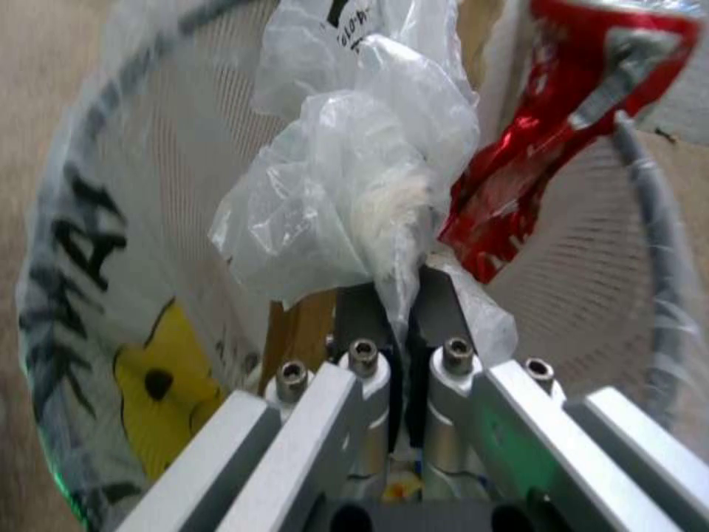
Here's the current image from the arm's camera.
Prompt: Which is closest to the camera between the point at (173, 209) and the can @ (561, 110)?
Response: can @ (561, 110)

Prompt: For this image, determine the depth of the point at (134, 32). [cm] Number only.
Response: 15.2

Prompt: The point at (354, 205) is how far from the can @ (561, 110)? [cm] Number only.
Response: 8.8

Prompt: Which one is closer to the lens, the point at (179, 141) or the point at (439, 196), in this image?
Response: point at (439, 196)

